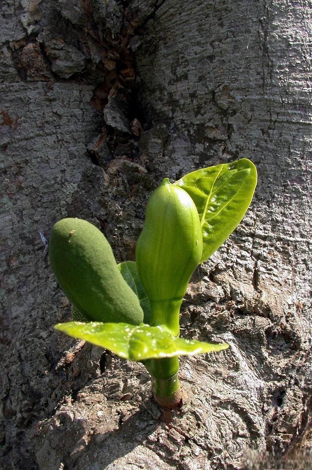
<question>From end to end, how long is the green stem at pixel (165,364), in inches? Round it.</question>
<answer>About 2 inches</answer>
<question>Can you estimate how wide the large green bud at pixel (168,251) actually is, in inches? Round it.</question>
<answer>About 1 inch</answer>
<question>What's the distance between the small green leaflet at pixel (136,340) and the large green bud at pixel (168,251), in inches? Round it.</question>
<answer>About 2 inches</answer>
